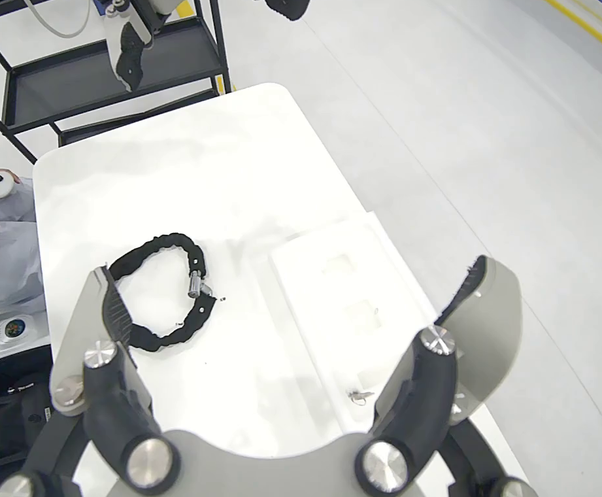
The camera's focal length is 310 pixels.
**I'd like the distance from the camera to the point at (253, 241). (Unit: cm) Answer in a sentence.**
Its depth is about 56.9 cm.

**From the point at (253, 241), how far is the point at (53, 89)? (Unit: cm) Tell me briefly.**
106.5 cm

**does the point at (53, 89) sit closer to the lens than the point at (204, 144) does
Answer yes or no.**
no

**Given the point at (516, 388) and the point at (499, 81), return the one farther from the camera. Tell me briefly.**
The point at (499, 81).

